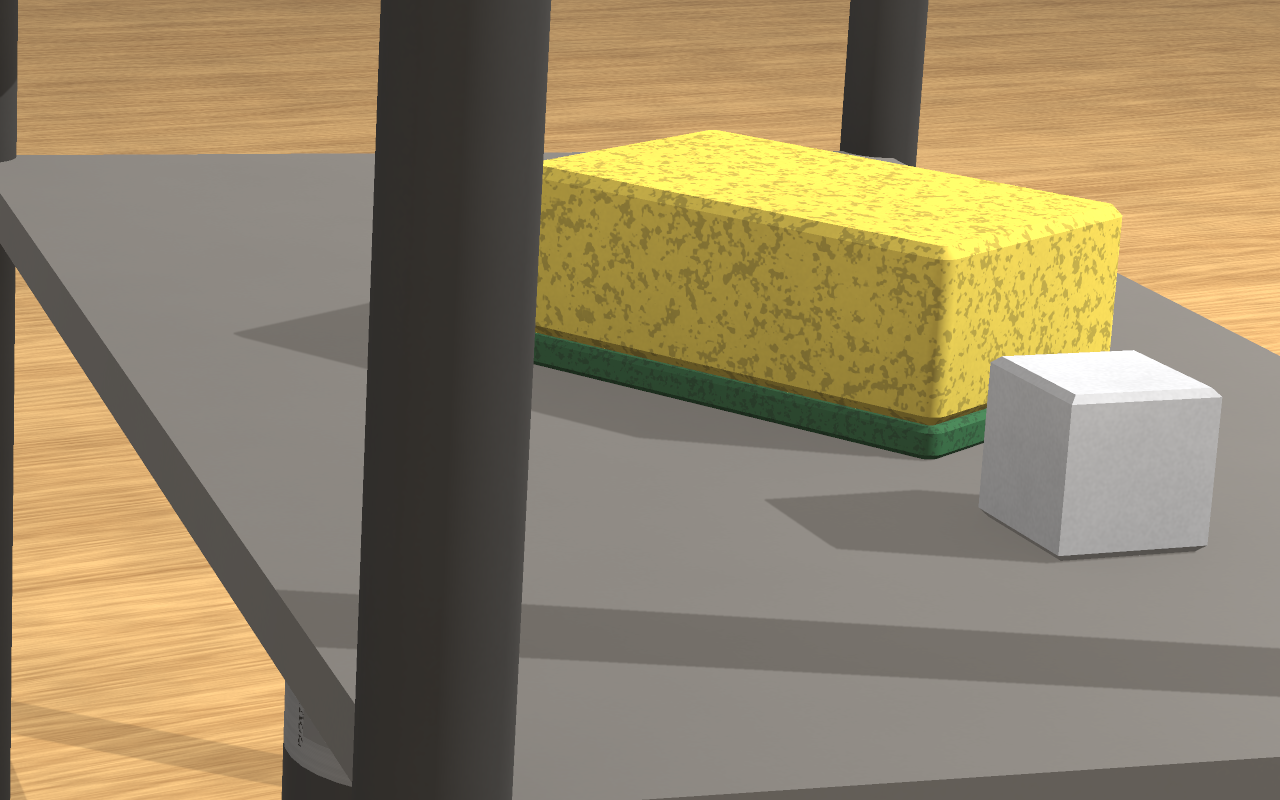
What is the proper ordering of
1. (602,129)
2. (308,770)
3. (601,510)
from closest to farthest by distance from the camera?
(601,510) → (308,770) → (602,129)

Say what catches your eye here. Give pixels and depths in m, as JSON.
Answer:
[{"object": "sponge", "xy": [813, 284], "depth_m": 0.619}]

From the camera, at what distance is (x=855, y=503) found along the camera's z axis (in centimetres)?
58.3

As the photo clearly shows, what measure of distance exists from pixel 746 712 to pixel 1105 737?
0.163 feet

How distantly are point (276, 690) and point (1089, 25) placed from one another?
64.60 inches

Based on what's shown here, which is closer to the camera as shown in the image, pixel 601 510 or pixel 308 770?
pixel 601 510

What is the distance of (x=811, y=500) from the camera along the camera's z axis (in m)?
0.583

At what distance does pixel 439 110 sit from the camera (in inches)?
15.88

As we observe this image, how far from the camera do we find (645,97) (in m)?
2.189

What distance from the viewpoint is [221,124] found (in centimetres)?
201.6

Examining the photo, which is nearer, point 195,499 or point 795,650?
point 795,650

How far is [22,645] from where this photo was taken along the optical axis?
110.9 cm

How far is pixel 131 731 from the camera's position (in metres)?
1.039

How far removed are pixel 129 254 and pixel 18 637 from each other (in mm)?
405

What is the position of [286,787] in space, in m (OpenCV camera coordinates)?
(-0.085, 0.093, 0.828)

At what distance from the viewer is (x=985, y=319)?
61.5 cm

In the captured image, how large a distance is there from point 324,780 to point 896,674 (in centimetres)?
33.5

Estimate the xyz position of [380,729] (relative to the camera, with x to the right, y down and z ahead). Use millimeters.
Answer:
(-32, 41, 425)
